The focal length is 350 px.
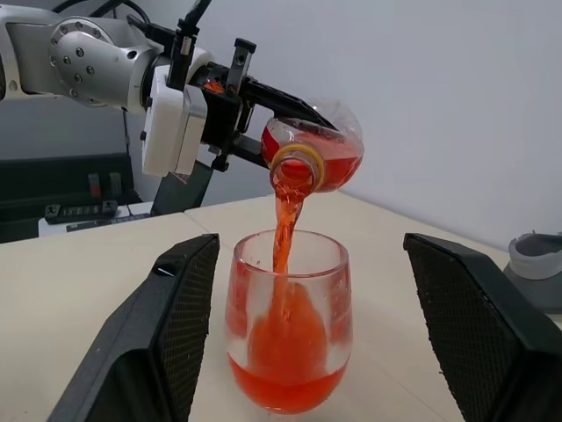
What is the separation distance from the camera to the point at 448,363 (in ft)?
0.254

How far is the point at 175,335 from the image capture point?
0.065 metres

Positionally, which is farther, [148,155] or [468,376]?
[148,155]

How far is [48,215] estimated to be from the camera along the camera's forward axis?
3.102 feet

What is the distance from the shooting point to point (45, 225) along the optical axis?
0.939 m

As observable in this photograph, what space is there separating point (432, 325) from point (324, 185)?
0.129m

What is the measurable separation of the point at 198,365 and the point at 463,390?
58 millimetres

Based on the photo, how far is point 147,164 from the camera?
19.7cm

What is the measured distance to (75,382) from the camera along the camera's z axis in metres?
0.056

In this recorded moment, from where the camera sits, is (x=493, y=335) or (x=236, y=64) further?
(x=236, y=64)

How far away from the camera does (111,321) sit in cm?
6.3

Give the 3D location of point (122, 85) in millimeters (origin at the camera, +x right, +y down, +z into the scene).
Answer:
(-105, -84, 229)

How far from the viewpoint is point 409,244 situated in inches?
4.01

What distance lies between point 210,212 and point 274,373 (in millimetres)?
585

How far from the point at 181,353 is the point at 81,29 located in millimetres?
242

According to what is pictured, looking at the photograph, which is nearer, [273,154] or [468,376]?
[468,376]

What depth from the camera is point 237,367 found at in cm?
19.5

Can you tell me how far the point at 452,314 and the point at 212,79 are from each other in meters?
0.204

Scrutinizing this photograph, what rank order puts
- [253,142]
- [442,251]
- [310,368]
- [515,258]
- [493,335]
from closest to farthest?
[493,335] < [442,251] < [310,368] < [253,142] < [515,258]

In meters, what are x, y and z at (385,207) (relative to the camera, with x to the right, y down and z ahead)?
(0.239, -0.009, 0.781)

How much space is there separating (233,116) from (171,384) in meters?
0.185

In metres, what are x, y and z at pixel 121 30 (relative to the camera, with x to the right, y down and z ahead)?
(-0.108, -0.124, 0.234)

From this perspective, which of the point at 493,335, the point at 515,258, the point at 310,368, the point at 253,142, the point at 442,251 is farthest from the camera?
the point at 515,258
